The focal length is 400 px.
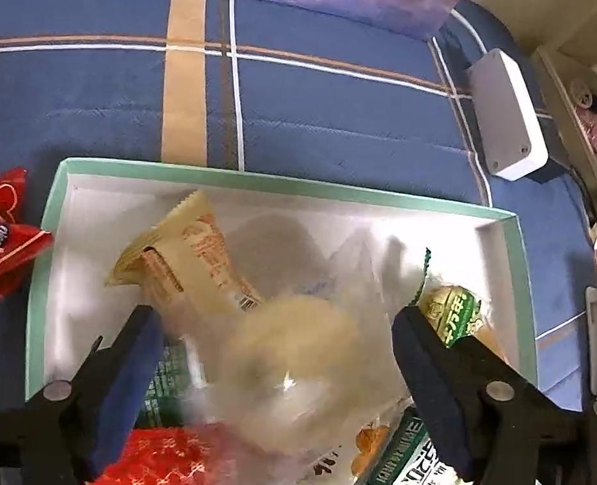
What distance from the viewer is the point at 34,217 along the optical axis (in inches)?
6.66

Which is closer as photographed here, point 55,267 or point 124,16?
point 55,267

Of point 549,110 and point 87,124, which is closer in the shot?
point 87,124

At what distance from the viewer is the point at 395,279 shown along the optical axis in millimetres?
238

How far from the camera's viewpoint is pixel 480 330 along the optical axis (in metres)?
0.226

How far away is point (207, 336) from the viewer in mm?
148

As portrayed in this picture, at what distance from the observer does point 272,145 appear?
23.3 centimetres

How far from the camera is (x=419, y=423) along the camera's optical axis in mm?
194

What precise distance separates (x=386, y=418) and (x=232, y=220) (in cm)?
13.5

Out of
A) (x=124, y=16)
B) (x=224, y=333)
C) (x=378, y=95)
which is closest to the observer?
(x=224, y=333)

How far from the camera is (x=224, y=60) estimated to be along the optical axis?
0.238 m

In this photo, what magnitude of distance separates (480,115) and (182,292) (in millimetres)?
303

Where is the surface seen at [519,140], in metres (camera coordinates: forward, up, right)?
(0.281, 0.079, 0.182)

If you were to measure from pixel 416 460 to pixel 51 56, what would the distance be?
0.315 m

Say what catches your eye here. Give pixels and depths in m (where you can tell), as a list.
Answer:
- tan packet (190, 263): 0.152 m
- white tray (512, 275): 0.261 m
- blue checked cloth (328, 107): 0.259 m
- clear wrapper (295, 360)
- white box (506, 117): 0.293 m
- green packet (455, 311): 0.221 m

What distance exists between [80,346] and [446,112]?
0.316 meters

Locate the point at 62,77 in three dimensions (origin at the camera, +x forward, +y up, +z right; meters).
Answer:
(0.192, 0.097, -0.141)

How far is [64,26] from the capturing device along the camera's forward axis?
20.0 cm
